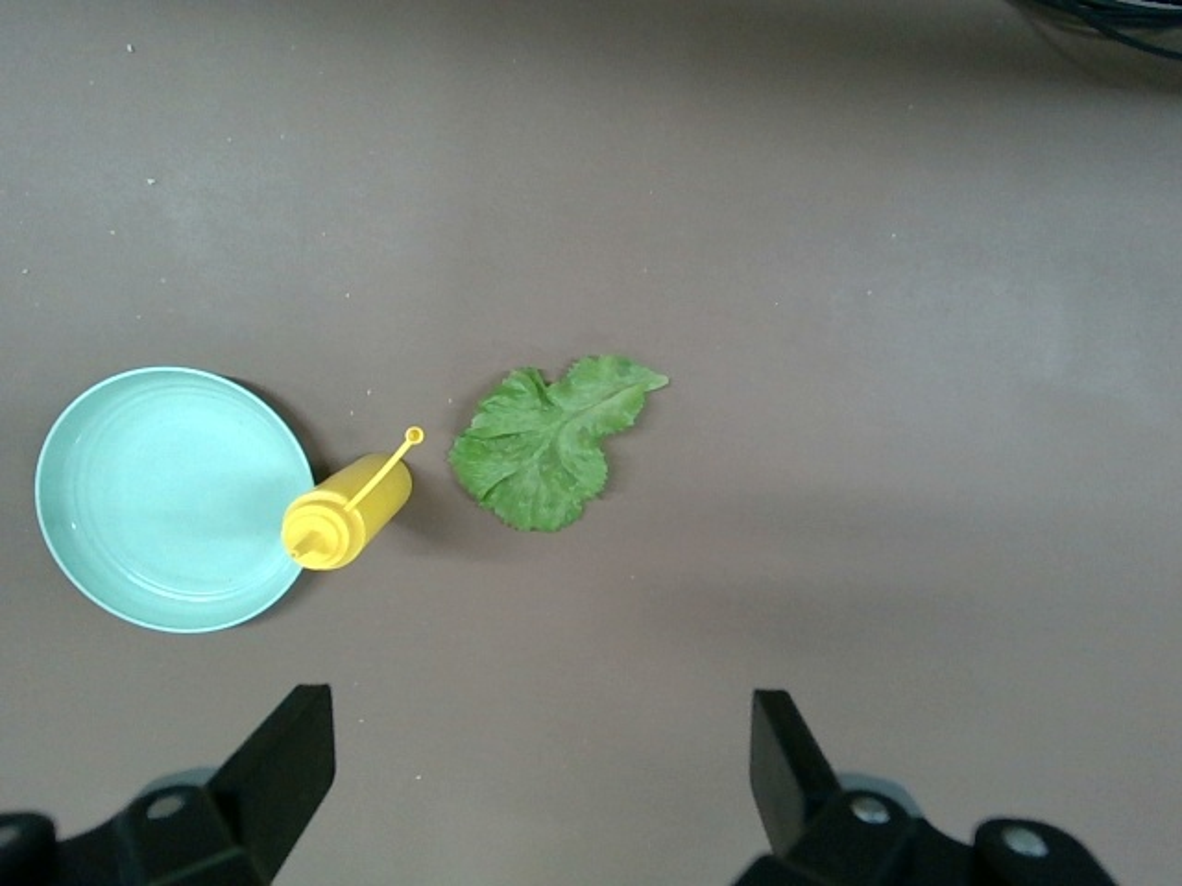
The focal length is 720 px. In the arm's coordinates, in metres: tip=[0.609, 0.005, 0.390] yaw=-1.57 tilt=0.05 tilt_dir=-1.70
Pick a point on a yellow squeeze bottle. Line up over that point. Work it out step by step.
Yellow squeeze bottle: pixel (329, 525)
Where the gripper would land: (551, 464)
Gap right in the picture ≈ -0.123 m
Gap up in the picture ≈ -0.010 m
Picture right, in the arm's axes = (cos(yaw), sin(yaw)) = (cos(-1.57), sin(-1.57)) = (0.001, -1.000)
Picture up, in the arm's axes = (-sin(yaw), cos(yaw)) = (1.000, 0.001)
Move = gap right × picture right + gap up × picture up = -0.123 × (0.001, -1.000) + (-0.010) × (1.000, 0.001) = (-0.010, 0.123) m
New position = tip + move = (0.609, 0.005) + (-0.010, 0.123) = (0.599, 0.128) m
Distance to move = √((-0.010)² + 0.123²) = 0.123 m
Lined up before moving (within 0.02 m)? 0.123 ≥ 0.02, so no
